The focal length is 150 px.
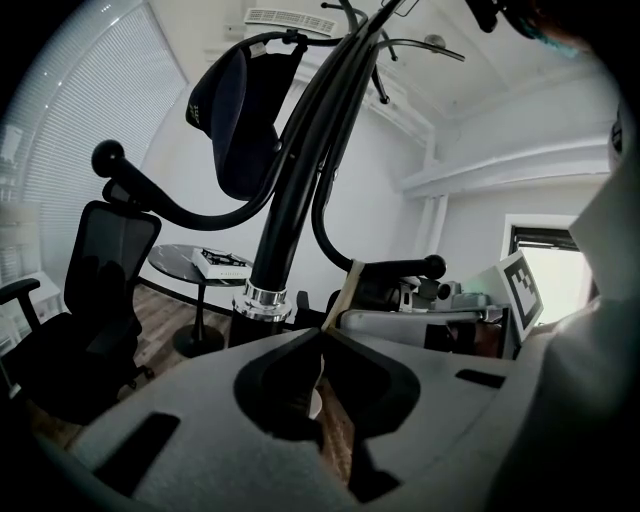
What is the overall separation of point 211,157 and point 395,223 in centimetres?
219.6

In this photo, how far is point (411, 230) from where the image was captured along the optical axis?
1.808 m

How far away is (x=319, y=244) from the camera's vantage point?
0.119m

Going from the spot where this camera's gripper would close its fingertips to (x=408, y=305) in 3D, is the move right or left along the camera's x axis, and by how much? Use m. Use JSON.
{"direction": "right", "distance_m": 0.336}

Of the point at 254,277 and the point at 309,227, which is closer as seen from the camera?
the point at 254,277

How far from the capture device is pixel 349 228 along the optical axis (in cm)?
159.8

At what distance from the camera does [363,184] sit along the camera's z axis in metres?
1.573

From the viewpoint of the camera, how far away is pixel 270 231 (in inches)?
4.43

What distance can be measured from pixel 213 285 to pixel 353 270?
76.1 centimetres

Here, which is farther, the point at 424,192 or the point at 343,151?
the point at 424,192

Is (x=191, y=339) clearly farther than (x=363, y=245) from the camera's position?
No

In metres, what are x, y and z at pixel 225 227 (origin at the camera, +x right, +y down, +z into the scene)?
(-0.064, -0.018, 0.092)

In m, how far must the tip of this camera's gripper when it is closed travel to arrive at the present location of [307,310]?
0.899

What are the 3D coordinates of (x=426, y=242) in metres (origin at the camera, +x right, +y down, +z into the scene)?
(1.139, -0.126, 1.420)

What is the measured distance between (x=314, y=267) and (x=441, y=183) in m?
1.594

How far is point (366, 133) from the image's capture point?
4.926 ft

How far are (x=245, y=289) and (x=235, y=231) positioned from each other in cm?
148.0

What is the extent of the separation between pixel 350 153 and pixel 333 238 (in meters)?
0.991

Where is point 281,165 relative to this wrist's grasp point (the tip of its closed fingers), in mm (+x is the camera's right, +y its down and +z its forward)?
(-37, -120, -8)

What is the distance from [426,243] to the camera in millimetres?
1416

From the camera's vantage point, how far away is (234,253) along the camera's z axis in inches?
54.37

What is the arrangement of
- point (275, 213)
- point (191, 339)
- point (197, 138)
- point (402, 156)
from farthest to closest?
point (402, 156) > point (197, 138) > point (191, 339) > point (275, 213)

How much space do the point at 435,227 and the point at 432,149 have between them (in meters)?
0.903

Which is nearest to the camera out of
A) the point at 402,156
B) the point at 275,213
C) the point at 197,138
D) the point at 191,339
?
the point at 275,213

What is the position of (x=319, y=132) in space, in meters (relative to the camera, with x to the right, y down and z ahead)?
(0.000, -0.103, 0.108)

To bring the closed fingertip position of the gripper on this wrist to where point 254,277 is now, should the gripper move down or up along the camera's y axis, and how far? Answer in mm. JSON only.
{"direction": "up", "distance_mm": 35}

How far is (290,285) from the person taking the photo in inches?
60.59
